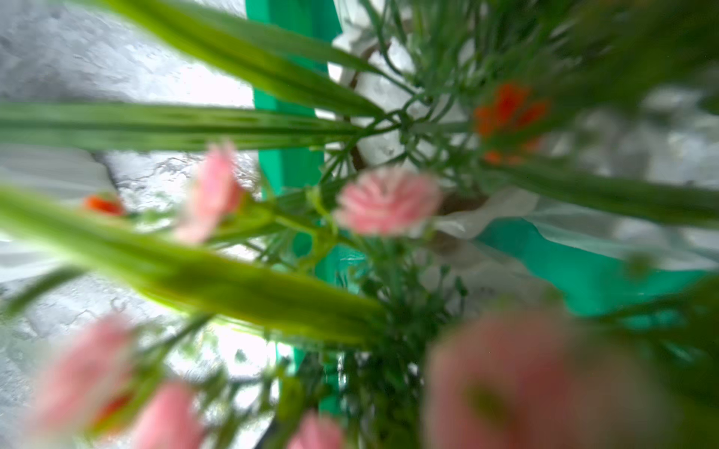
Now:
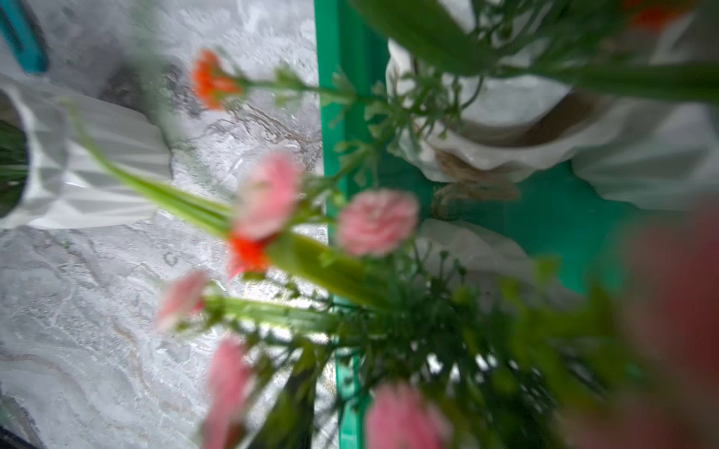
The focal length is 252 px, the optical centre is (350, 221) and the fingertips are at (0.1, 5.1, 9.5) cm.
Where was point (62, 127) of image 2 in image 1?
out of view
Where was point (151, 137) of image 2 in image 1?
[94, 176]
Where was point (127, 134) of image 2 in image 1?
[66, 179]
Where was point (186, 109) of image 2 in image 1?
[134, 147]
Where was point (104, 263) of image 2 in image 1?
[43, 310]
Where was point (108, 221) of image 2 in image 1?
[41, 271]
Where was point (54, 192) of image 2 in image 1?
out of view
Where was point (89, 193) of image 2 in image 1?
[12, 246]
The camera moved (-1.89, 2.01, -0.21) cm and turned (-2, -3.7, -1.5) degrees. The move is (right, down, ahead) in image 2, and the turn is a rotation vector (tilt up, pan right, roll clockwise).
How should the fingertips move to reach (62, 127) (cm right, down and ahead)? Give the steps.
Match in image 1: out of view, so can't triangulate
Estimated depth ~ 14.7 cm
Right of the camera ~ -16.8 cm
Down from the camera ~ -5.1 cm
Offset = (right, down, depth) - fingertips = (-16.8, -5.1, 14.7) - (0.1, 5.1, 9.5) = (-16.9, -10.2, 5.2) cm
If I closed now, would that point be between the fingertips? no
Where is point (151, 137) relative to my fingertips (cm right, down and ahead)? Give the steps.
Match in image 1: (94, 176)
Lens distortion: small, but non-square pixels can throw off triangulation
Estimated depth ~ 19.8 cm
Right of the camera ~ -15.6 cm
Down from the camera ~ -6.2 cm
Offset = (right, down, depth) - fingertips = (-15.6, -6.2, 19.8) - (0.1, 5.1, 9.5) = (-15.7, -11.3, 10.3) cm
If I closed now, would that point be between the fingertips? no
